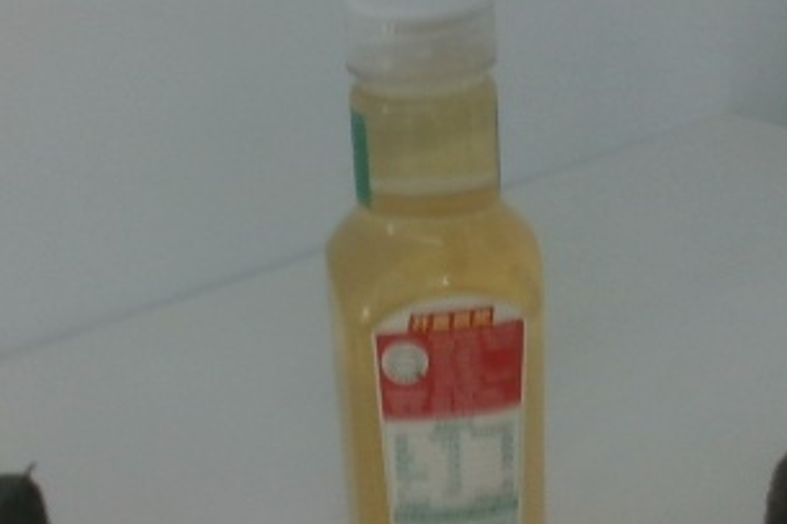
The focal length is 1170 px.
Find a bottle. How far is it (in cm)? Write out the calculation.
Position in the image: (434, 254)
Endpoints: (335, 326), (540, 308)
Apparent span = √((540 - 335)² + (326 - 308)²) = 206 px
Actual span ≈ 5.7 cm
Depth = focal length × actual span / apparent span = 1170 × 5.7 / 206 = 32.4 cm
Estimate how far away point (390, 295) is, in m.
0.306
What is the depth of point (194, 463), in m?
0.491
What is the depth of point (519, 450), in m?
0.333
